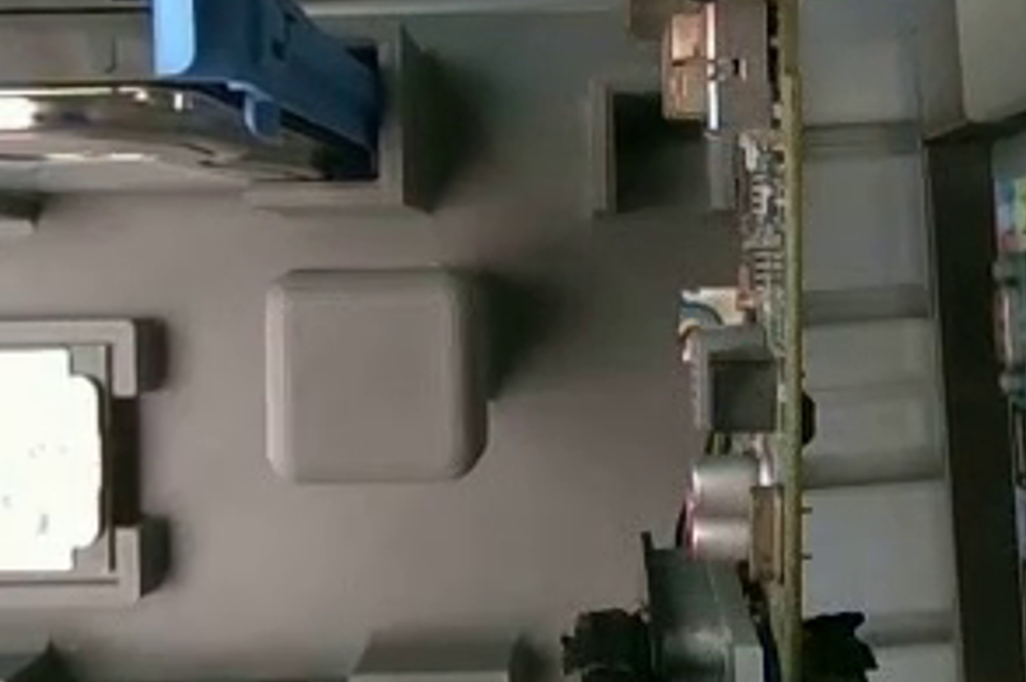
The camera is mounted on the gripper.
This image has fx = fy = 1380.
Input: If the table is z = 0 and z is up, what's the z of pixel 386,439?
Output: 143 millimeters
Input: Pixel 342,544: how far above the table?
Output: 0 millimeters
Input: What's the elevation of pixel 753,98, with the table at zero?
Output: 183 millimeters
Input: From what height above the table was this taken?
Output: 331 millimeters
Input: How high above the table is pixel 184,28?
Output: 164 millimeters
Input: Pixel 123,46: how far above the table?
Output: 154 millimeters
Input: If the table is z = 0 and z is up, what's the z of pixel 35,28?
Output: 154 millimeters
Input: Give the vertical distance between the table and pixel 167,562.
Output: 0 millimeters
